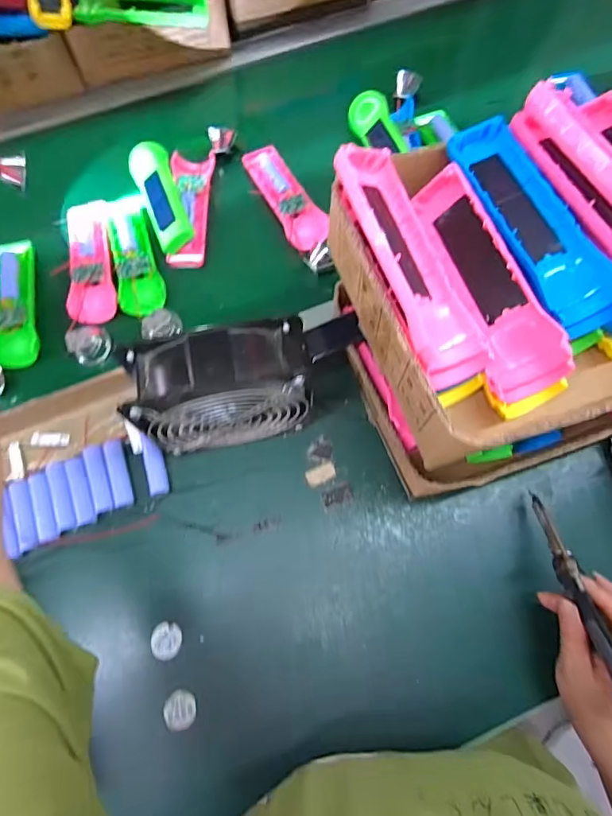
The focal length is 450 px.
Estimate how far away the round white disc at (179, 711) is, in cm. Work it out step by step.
Edge pixels: (180, 689), (179, 731)
Actual size ≈ 3.7 cm
Apparent size = √((180 - 179)² + (731 - 689)²) = 42 px
Distance = focal length × actual size / apparent size = 450 × 3.7 / 42 = 39.6 cm
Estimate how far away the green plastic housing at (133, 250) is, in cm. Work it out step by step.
Edge pixels: (128, 197), (146, 317)
Actual size ≈ 14.1 cm
Apparent size = √((146 - 128)² + (317 - 197)²) = 121 px
Distance = focal length × actual size / apparent size = 450 × 14.1 / 121 = 52.4 cm
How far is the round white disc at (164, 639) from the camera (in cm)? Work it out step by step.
Edge pixels: (166, 621), (166, 661)
Actual size ≈ 3.6 cm
Apparent size = 661 - 621 = 40 px
Distance = focal length × actual size / apparent size = 450 × 3.6 / 40 = 40.5 cm
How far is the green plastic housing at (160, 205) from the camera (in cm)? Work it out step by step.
Edge pixels: (142, 141), (178, 251)
Actual size ≈ 13.8 cm
Apparent size = √((178 - 142)² + (251 - 141)²) = 116 px
Distance = focal length × actual size / apparent size = 450 × 13.8 / 116 = 53.5 cm
